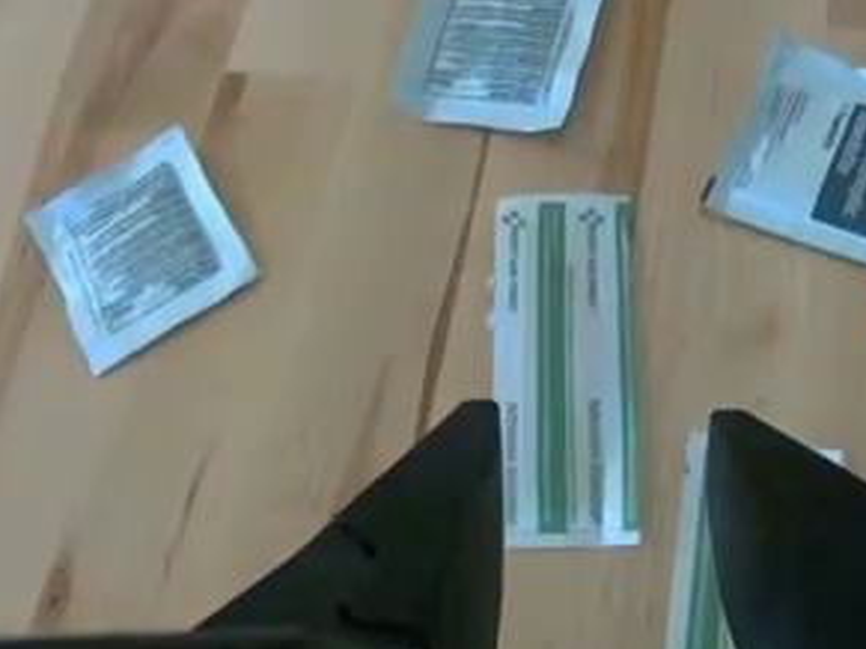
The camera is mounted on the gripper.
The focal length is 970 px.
Planning a pinch grasp: is the narrow green-and-white strip narrower than the 0.67 inches finger gap?
Answer: no
Measure the narrow green-and-white strip for me, longest side. I need it in inches. A rough figure will do. Tell me briefly.
Answer: Looks like 3 inches.
What's the camera depth reading for the narrow green-and-white strip? I need it in inches. A rough figure will do. Tell me briefly.
Answer: 9 inches or so.
